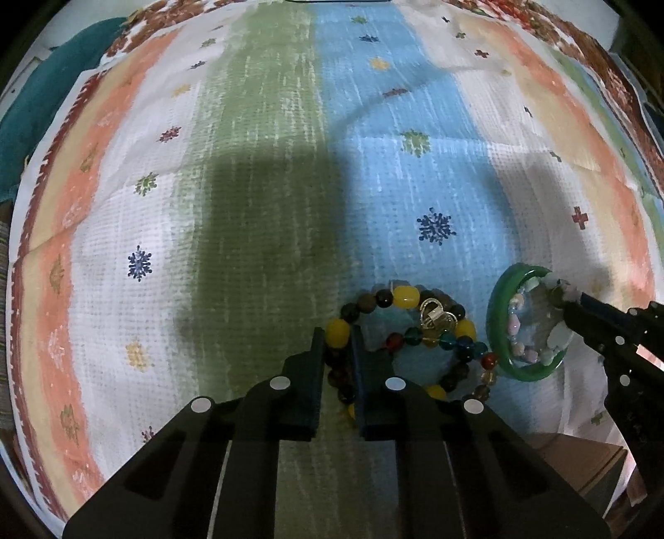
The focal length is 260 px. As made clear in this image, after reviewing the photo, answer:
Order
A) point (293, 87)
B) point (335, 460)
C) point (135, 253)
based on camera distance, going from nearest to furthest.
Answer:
point (335, 460) < point (135, 253) < point (293, 87)

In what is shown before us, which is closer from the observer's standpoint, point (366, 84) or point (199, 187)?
point (199, 187)

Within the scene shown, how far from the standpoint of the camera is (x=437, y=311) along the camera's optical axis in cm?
12.2

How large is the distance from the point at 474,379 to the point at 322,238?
0.11m

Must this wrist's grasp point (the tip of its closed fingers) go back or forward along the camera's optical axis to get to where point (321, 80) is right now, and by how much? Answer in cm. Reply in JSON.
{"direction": "forward", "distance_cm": 3.4}

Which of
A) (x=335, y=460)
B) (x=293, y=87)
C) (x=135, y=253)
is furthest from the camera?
(x=293, y=87)

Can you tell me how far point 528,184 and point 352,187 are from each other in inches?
5.24

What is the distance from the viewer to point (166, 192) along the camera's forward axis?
13.8 centimetres

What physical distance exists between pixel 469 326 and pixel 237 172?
0.532ft

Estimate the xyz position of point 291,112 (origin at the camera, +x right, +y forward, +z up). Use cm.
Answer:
(-3.2, 15.6, 11.6)

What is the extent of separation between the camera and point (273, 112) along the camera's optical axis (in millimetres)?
156

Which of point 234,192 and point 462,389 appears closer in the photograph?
point 462,389

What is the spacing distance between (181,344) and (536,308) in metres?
0.21

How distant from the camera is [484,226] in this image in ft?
0.44

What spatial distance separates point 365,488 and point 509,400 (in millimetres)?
97

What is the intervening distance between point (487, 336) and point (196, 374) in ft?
0.53

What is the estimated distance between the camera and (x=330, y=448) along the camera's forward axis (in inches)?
4.18

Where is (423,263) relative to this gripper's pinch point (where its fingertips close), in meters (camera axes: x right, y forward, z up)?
(0.047, 0.001, 0.040)

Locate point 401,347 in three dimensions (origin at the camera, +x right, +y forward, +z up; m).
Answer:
(0.032, 0.121, -0.037)

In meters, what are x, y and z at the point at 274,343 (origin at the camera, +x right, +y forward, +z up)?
(-0.030, 0.121, -0.035)

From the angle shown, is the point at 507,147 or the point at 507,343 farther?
the point at 507,147

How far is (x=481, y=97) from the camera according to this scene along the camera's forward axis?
15.8 centimetres

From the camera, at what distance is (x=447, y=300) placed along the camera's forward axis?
126mm

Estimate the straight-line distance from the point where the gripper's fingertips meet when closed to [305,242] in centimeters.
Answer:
5.4

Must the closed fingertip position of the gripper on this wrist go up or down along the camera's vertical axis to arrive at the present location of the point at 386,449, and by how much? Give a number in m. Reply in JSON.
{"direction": "down", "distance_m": 0.056}

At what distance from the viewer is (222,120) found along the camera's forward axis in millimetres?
155

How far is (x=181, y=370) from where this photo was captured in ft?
0.38
